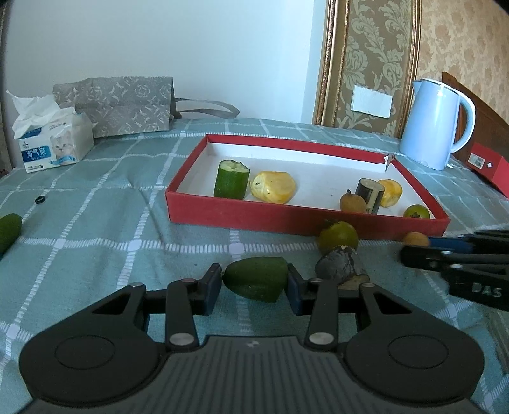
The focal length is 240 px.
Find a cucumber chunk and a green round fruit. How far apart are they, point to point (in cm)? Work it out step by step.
Cucumber chunk: at (232, 178), depth ≈ 24.4 cm
Green round fruit: at (338, 235), depth ≈ 18.4 cm
Gap in the image plane ≈ 10.5 cm
Depth gap = 24.4 - 18.4 = 6.0 cm
Distance = √(gap in the image plane² + depth gap²) = √(10.5² + 6.0²) = 12.1 cm
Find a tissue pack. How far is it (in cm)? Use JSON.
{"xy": [52, 145], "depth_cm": 28.6}
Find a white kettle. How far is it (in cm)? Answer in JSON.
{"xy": [436, 124], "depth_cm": 44.8}
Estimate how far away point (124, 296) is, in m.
0.084
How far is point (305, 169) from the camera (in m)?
0.347
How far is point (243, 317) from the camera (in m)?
0.147
